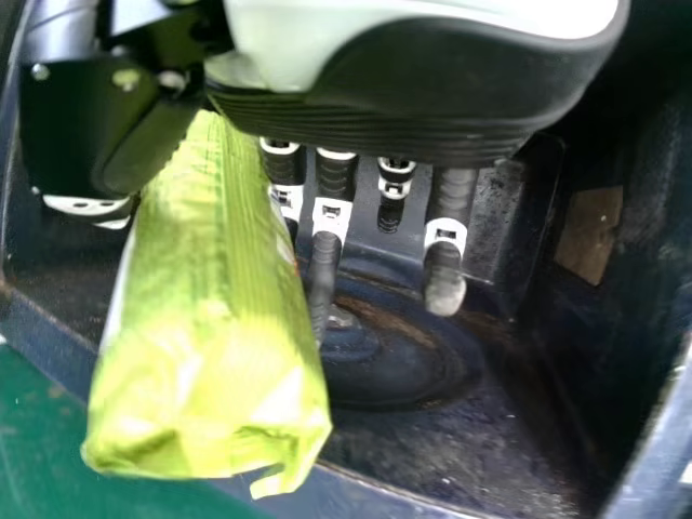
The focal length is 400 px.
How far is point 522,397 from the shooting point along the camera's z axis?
18.6 centimetres

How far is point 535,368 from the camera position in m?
0.226

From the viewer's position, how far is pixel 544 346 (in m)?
0.236

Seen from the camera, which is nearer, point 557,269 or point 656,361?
point 656,361

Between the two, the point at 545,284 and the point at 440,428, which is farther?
the point at 545,284

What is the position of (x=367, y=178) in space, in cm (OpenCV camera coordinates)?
(0.7, -5.8, 41.2)

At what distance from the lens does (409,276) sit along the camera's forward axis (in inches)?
15.18

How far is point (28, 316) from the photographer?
0.144 m

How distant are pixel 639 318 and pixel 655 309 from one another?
11mm

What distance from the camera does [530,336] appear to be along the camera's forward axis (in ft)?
0.901

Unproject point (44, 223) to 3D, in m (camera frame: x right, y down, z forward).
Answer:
(-0.183, -0.006, 0.182)

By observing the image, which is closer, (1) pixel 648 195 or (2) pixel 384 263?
(1) pixel 648 195

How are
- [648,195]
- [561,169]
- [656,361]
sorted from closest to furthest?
[656,361]
[648,195]
[561,169]

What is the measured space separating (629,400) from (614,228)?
99mm

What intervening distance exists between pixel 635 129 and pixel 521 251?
19.3cm

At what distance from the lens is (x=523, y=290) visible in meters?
0.341

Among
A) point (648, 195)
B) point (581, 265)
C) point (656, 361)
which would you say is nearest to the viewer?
point (656, 361)

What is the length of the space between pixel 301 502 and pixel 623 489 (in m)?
0.097

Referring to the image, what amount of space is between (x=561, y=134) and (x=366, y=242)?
22.2 cm

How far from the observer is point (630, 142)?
17.6cm

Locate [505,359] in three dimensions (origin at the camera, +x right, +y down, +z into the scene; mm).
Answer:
(96, 83, 245)

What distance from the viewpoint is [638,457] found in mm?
77

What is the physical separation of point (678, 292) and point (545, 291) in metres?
0.189
